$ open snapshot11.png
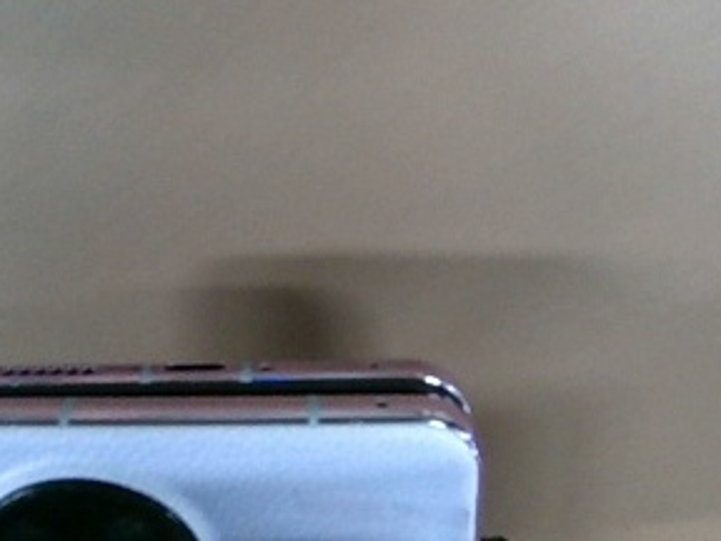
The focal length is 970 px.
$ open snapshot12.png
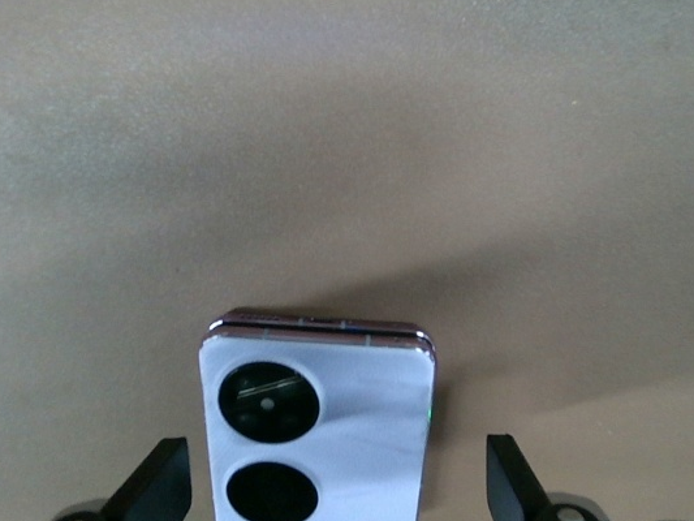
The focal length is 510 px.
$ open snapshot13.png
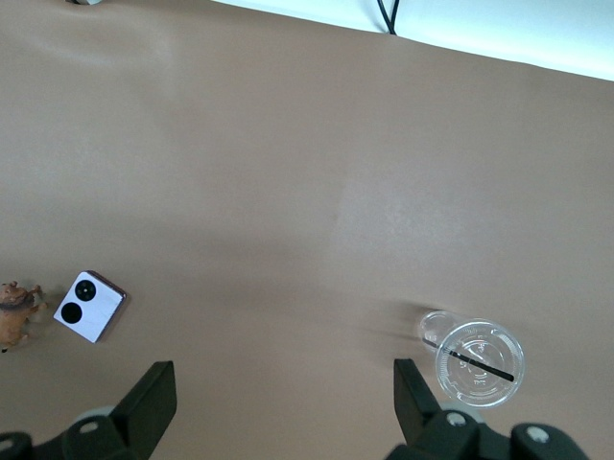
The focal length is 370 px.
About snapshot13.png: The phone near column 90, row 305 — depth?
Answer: 54.3 centimeters
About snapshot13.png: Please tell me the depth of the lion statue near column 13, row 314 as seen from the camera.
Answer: 51.9 centimeters
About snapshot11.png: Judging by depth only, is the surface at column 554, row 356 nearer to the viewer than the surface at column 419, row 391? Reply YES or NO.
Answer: NO
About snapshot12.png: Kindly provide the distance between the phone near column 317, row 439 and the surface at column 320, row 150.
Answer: 9.2 centimeters
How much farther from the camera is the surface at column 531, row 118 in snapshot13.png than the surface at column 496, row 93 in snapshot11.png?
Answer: 38.8 centimeters
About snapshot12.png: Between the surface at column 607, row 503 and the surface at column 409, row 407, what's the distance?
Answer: 9.6 centimeters
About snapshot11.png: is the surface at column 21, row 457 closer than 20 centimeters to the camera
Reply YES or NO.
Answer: YES
